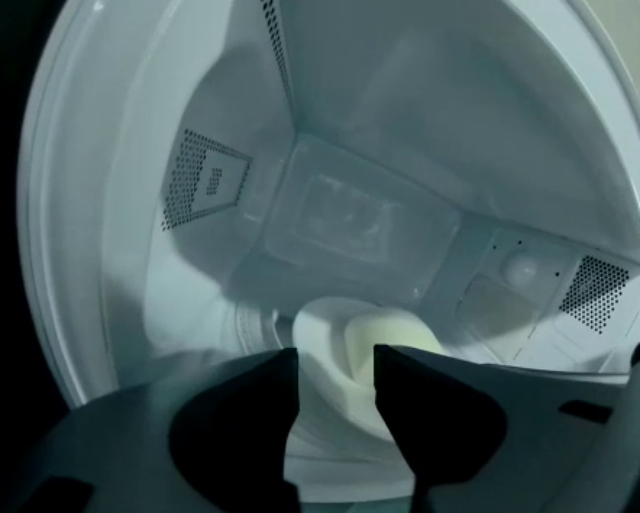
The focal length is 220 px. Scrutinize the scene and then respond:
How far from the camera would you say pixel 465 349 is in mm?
234

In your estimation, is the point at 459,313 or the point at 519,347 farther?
the point at 459,313

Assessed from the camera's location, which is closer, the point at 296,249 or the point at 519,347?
the point at 519,347

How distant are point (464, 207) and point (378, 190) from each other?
133mm

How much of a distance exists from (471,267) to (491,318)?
8.0 centimetres

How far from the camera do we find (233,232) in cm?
23.1

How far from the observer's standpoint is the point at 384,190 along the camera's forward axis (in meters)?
0.30

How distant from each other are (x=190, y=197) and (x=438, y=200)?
0.32 m

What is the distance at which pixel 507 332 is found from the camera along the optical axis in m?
0.19

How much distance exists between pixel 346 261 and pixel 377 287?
71 mm

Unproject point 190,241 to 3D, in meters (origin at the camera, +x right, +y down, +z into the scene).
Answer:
(-0.092, -0.010, 0.144)

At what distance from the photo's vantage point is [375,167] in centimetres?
28.1

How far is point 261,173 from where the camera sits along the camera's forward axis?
24.3 centimetres

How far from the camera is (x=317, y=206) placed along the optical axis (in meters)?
0.30

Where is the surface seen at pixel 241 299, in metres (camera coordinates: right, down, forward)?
(-0.069, 0.037, 0.185)

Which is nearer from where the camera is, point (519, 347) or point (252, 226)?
point (519, 347)

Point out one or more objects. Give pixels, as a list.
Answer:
- white bowl [327, 365]
- microwave [449, 96]

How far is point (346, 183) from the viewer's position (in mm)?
294
